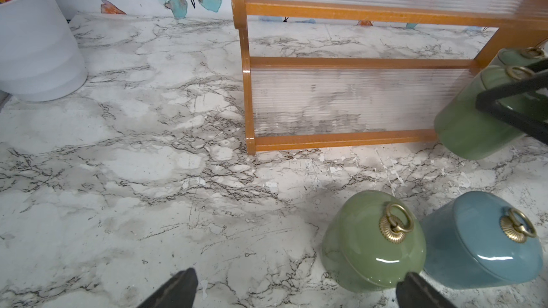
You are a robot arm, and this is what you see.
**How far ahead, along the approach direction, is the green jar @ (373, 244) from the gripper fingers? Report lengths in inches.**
Around 2 inches forward.

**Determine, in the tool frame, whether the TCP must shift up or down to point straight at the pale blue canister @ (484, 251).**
Go down.

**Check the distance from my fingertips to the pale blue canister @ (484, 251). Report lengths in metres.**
It's 0.18 metres.

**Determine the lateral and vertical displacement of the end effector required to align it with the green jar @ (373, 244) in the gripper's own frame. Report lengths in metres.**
The gripper should go 0.06 metres right and 0.04 metres down.

